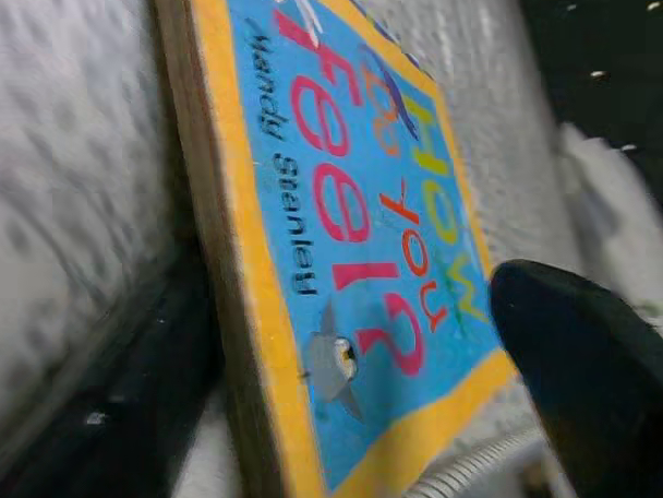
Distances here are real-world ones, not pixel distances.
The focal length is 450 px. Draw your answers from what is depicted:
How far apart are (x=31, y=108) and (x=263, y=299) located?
49 mm

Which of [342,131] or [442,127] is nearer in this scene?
[342,131]

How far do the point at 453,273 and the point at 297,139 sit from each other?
0.096m

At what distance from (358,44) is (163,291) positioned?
0.122m

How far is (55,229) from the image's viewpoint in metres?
0.071

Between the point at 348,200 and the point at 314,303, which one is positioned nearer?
the point at 314,303

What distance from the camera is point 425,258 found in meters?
0.153

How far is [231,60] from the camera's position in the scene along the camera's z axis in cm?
8.9

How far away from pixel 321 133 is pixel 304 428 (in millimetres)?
70

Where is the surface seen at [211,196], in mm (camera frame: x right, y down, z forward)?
(-22, -10, 81)

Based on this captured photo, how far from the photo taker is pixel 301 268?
90 mm

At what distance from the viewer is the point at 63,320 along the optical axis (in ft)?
0.228

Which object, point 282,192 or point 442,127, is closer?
point 282,192

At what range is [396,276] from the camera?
128 mm

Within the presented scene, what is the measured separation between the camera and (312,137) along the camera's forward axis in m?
0.109

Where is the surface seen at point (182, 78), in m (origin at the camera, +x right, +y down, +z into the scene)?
(-0.029, -0.033, 0.086)

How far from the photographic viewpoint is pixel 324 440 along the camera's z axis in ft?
0.266

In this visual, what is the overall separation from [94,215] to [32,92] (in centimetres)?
2.2

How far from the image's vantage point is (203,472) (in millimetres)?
80

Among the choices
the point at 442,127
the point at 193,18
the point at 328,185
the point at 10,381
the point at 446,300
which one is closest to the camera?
the point at 10,381

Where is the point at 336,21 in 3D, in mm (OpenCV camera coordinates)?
(1, -75, 146)

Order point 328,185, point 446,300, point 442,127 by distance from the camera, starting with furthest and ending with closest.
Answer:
point 442,127 > point 446,300 > point 328,185

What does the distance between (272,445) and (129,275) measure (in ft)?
0.125
